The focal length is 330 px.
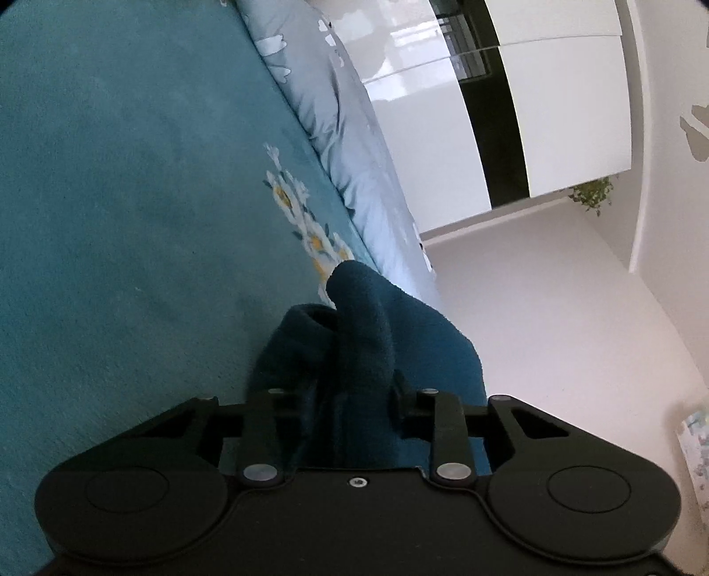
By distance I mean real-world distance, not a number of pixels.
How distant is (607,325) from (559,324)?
0.446 meters

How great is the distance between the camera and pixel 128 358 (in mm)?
92

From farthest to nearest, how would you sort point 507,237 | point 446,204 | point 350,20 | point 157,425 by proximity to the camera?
point 507,237 > point 446,204 > point 350,20 > point 157,425

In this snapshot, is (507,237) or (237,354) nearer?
(237,354)

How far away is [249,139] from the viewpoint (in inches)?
9.60

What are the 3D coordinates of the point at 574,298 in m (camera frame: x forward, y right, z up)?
(2.436, 1.857, -0.025)

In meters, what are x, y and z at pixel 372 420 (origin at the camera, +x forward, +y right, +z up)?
(0.114, 0.004, -0.045)

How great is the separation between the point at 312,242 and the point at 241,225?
0.402ft

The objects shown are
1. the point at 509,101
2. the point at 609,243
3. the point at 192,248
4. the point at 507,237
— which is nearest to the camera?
the point at 192,248

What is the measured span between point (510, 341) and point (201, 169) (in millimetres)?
2696

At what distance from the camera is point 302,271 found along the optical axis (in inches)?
10.82

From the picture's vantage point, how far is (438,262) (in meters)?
3.412

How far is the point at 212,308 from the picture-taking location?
0.148m

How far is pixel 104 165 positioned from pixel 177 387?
0.312 feet

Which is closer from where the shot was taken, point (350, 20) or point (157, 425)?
point (157, 425)

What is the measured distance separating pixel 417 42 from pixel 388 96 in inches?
13.35

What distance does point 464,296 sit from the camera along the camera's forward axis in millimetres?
2978

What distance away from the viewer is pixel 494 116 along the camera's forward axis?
1.550m

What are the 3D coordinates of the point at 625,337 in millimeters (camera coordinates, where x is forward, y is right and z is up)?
(1995, 2110, -330)

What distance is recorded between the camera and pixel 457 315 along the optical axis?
9.410 ft

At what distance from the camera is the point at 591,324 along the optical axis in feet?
7.280

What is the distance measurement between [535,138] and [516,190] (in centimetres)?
37.8

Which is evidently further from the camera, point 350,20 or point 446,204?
point 446,204
